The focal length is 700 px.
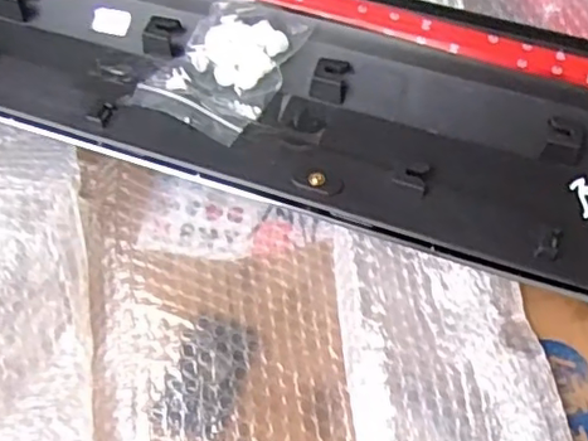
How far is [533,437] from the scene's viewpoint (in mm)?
380

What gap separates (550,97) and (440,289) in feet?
0.458

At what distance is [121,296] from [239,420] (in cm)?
10.4

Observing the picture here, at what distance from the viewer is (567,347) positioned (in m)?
0.435

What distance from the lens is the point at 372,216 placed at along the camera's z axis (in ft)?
1.392

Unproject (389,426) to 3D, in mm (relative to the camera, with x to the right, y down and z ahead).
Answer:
(52, 113, 385)

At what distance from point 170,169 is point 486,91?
0.208m

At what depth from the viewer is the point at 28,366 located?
1.309 feet

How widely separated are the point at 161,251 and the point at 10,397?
0.388 ft

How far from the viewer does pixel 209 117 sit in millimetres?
451

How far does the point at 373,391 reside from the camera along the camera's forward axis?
0.397m

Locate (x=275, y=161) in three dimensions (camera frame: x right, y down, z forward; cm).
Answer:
(-1.2, -3.7, 44.1)

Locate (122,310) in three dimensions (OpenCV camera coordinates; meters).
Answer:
(-0.101, 0.053, 0.418)

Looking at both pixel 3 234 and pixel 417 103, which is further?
pixel 417 103

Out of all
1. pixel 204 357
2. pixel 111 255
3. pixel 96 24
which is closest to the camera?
pixel 204 357

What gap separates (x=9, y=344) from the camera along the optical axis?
15.55 inches

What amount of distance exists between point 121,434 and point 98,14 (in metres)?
0.289

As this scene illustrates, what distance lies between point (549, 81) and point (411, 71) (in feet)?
0.284

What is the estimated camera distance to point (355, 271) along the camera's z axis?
423mm

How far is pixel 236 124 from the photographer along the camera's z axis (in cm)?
45.1

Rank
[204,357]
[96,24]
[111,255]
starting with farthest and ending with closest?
[96,24]
[111,255]
[204,357]

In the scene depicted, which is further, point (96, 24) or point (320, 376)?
point (96, 24)
